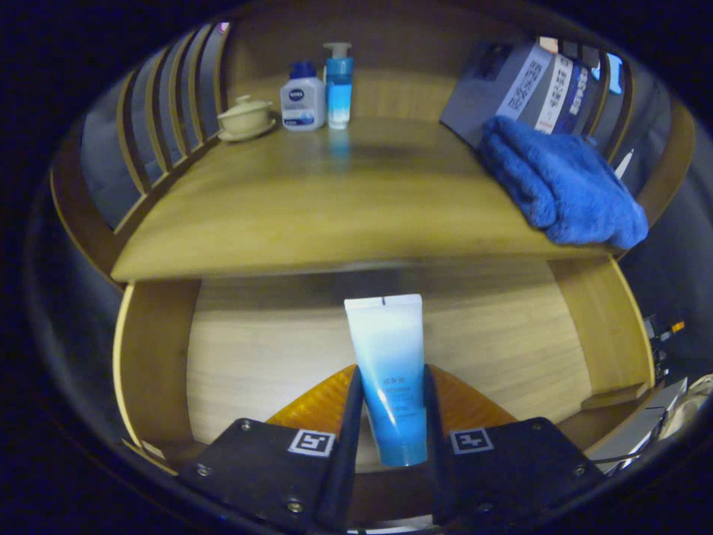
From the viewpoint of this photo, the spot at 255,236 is 165 millimeters away.
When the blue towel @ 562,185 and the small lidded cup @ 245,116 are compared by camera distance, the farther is the small lidded cup.
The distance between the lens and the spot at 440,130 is 323 millimeters.
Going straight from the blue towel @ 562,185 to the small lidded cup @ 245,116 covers 385 millimeters.
